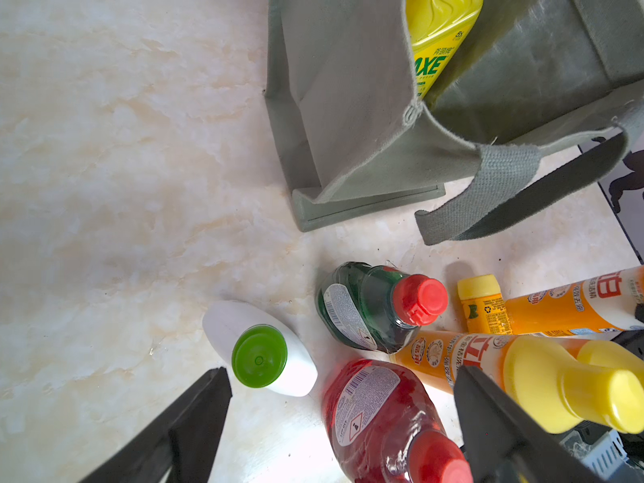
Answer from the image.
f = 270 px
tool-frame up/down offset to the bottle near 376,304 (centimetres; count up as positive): -4
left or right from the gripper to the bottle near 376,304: right
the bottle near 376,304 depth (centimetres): 19
